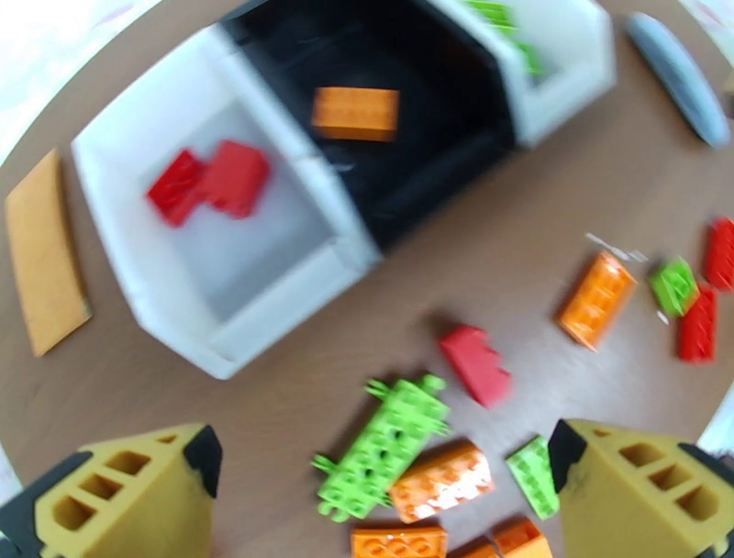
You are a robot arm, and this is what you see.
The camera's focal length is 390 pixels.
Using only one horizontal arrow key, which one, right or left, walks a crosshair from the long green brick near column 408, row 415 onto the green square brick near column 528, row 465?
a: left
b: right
b

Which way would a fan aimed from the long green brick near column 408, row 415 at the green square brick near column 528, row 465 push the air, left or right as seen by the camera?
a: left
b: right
b

